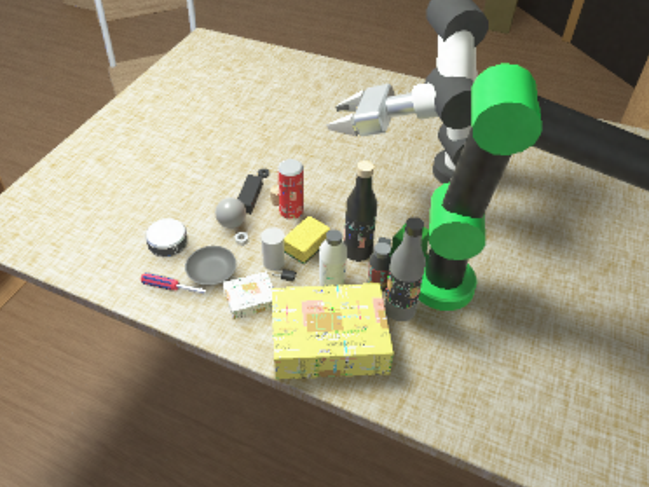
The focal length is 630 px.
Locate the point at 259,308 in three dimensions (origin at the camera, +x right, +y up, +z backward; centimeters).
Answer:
(-12.4, -12.1, -118.8)

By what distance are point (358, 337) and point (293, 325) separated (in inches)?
4.45

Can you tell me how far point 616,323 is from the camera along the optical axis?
121.0 cm

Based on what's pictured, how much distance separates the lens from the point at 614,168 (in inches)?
37.53

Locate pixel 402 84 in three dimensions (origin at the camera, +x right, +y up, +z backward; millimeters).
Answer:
(218, 445, -1743)

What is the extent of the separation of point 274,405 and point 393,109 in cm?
123.7

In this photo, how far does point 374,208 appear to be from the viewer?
1.197m

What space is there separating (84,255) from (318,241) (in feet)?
1.602

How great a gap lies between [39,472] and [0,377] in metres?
0.397

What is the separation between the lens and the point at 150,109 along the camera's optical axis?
1.639 meters

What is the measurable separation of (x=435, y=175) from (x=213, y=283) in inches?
23.05

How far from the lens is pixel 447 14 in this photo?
44.85 inches

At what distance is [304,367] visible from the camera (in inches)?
42.60

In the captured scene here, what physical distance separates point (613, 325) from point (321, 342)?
0.551 metres

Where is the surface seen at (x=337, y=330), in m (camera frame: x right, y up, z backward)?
(0.022, -0.150, -1.098)

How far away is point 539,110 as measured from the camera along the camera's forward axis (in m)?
0.904

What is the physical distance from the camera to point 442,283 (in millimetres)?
1196

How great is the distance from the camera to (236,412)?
2084mm
